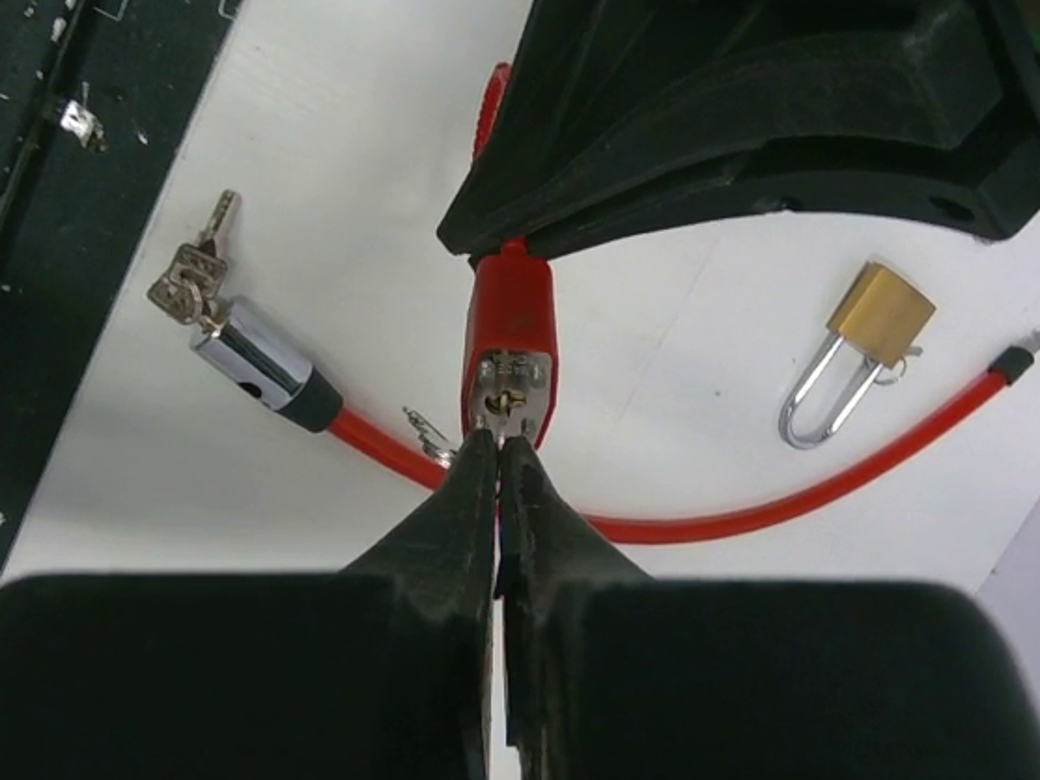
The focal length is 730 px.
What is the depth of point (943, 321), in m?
0.47
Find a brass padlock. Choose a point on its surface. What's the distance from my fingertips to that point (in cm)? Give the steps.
Where the fingertips would meet: at (499, 452), depth ≈ 14.9 cm
Brass padlock: at (884, 314), depth ≈ 41.7 cm
Forward = object depth - fingertip depth = 41.7 - 14.9 = 26.8 cm
Right of the fingertips ≈ 22.0 cm
Down from the fingertips ≈ -4.5 cm
Total distance = √(forward² + right² + down²) = √(26.8² + 22.0² + (-4.5)²) = 35.0 cm
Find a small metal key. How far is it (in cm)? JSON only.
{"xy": [187, 288], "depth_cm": 25.5}
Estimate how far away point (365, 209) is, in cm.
28.9
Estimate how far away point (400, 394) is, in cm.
32.5
